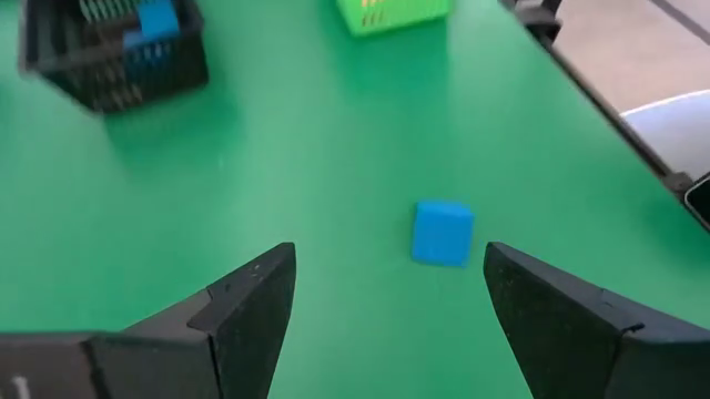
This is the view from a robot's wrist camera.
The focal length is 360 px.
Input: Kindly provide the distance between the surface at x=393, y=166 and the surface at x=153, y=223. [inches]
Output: 6.1in
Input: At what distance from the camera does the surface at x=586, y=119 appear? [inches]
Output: 10.1in
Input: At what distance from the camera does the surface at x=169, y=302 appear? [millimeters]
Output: 193mm
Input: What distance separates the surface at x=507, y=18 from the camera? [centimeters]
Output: 31.7cm
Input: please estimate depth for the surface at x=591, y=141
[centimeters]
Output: 24.7cm
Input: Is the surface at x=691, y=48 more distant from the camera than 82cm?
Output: Yep
